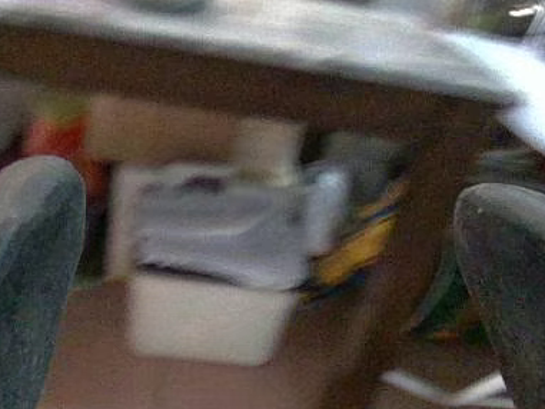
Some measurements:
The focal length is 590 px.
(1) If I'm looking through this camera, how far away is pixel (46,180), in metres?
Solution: 0.087 m
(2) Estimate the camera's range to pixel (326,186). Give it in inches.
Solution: 49.7 in
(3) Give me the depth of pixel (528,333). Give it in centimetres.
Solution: 8.6 cm
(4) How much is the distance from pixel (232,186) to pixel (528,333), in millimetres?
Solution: 1117 mm
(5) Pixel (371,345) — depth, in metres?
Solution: 0.905 m
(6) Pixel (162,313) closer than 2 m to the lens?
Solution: Yep
